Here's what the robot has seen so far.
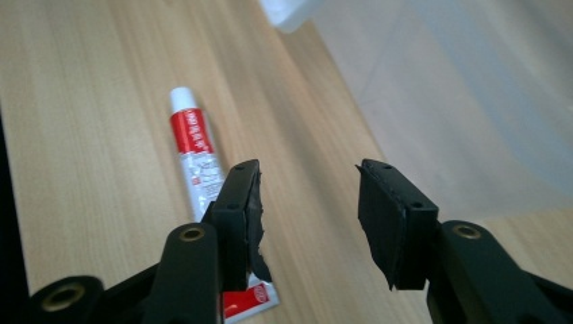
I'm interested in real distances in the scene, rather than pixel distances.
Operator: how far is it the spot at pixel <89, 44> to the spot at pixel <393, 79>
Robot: around 21.3 centimetres
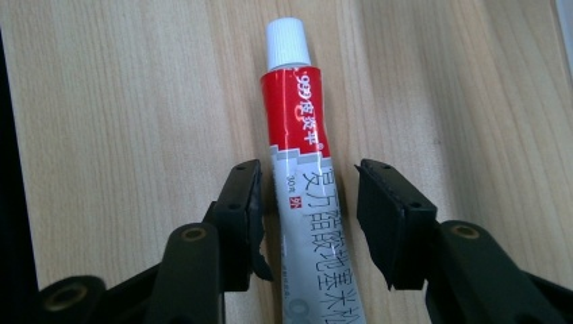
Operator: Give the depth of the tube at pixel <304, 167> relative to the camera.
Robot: around 9.1 centimetres
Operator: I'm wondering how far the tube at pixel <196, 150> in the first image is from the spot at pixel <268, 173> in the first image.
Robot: around 4.4 centimetres
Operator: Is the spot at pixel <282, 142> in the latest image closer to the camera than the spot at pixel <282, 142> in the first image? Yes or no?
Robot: yes
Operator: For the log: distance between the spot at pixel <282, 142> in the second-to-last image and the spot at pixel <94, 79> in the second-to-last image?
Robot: around 13.4 centimetres
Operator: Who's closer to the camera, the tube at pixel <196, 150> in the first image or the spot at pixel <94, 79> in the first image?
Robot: the tube at pixel <196, 150> in the first image
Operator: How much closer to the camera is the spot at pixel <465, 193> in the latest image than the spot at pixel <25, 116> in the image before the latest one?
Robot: 7.6 centimetres
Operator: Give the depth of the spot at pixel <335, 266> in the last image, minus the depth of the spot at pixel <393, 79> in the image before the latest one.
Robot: -10.9 centimetres
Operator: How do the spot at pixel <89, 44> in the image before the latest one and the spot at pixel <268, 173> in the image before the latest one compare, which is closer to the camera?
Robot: the spot at pixel <268, 173> in the image before the latest one
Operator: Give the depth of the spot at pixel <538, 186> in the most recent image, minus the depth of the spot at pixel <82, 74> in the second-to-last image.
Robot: -8.7 centimetres
